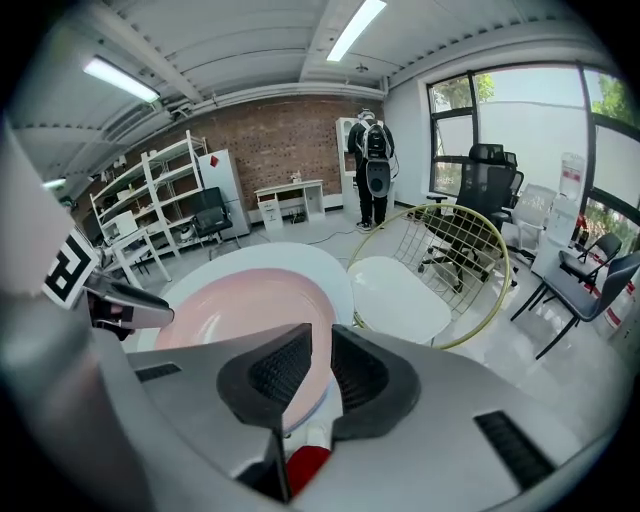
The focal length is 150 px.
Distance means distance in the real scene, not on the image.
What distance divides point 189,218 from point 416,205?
4105mm

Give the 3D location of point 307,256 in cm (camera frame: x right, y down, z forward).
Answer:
(-4.1, 1.8, 36.8)

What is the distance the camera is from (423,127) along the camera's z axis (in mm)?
1884

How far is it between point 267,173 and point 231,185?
797 millimetres

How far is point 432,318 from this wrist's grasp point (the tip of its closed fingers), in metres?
0.429

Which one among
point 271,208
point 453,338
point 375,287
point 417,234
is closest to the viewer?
point 375,287

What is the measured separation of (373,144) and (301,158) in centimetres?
160.6

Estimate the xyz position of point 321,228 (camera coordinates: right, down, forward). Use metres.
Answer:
(-0.040, -0.322, 2.321)

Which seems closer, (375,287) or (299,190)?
(375,287)

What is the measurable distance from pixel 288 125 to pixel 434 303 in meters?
3.246

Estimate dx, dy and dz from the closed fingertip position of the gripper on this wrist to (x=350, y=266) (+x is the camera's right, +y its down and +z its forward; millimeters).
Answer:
(113, 16, 491)

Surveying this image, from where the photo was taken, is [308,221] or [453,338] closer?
[453,338]

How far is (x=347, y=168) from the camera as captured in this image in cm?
273.9

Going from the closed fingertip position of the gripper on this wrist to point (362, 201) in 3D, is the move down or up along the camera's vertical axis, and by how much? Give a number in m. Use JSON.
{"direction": "up", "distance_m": 0.726}

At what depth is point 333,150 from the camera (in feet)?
8.835

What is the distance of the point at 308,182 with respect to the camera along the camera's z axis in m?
2.407

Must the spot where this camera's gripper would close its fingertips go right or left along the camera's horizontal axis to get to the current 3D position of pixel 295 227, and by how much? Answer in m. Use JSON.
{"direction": "left", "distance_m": 0.473}

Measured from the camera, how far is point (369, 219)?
2127 millimetres

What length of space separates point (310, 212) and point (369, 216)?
3.741ft

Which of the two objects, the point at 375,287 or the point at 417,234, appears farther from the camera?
the point at 417,234

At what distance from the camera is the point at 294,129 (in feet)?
7.708

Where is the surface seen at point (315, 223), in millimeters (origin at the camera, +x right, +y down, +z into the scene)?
(-147, -441, 2556)

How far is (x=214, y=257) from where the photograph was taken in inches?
73.15

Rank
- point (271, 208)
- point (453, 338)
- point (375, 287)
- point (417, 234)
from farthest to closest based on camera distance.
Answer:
point (271, 208) → point (417, 234) → point (453, 338) → point (375, 287)

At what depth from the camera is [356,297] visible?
48.7 cm

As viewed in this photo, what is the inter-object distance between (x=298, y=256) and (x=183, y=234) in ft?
9.564

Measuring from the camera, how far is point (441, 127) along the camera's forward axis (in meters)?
1.758
